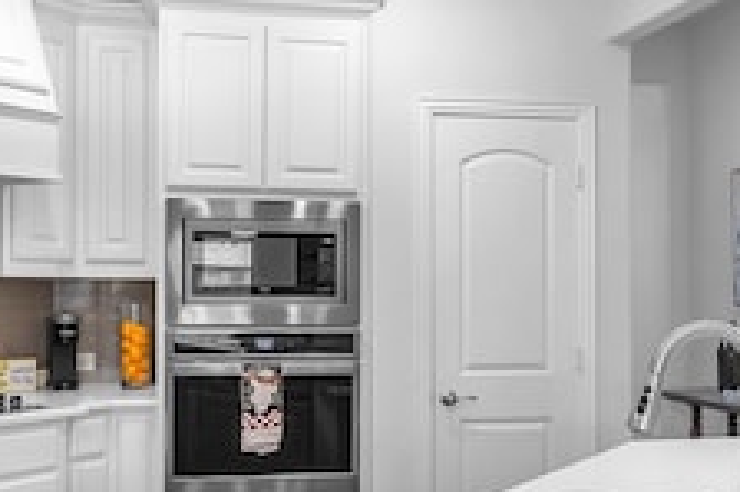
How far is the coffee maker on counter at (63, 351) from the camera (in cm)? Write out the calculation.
Endpoints: (63, 312), (63, 390)
Physical size ≈ 28.5 cm
Size in the image = 390 - 312 = 78 px
Focal length ≈ 1100 px
Distance from the camera = focal length * physical size / size in the image = 1100 * 28.5 / 78 = 401.9 cm
